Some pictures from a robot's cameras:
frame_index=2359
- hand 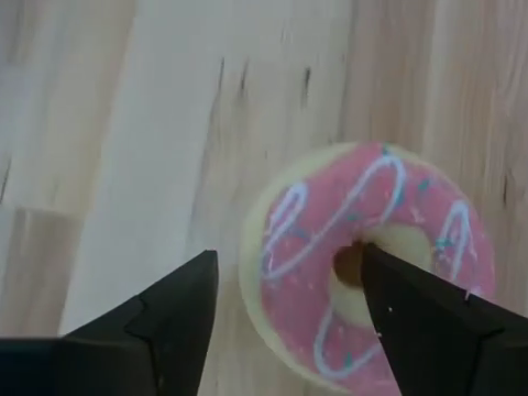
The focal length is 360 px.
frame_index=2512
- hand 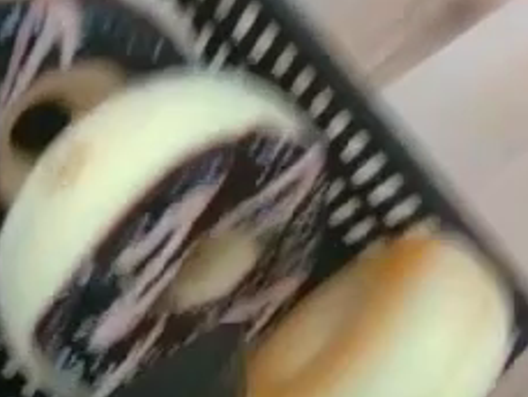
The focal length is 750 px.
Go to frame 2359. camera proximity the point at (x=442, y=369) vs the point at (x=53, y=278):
point at (x=442, y=369)
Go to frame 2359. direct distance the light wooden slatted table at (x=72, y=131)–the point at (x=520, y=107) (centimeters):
18.9
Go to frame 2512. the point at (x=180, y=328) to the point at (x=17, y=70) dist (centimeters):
6.2
